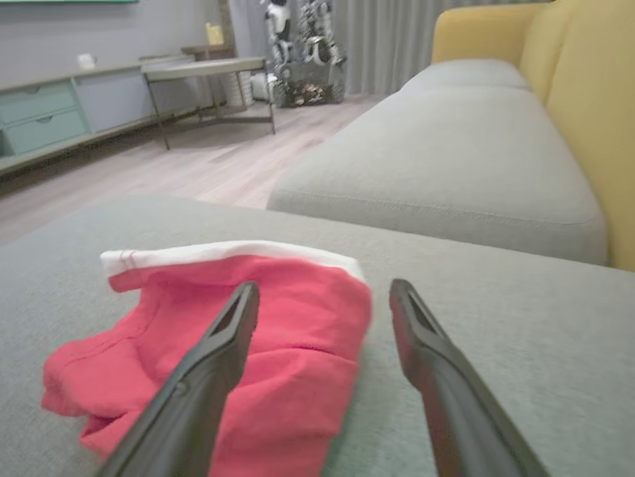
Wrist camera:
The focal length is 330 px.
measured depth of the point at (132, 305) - 27.2 cm.
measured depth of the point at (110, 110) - 208.5 cm.
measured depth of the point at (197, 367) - 7.2 cm.
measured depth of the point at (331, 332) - 15.8 cm.
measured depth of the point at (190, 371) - 7.1 cm.
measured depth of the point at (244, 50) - 350.7 cm.
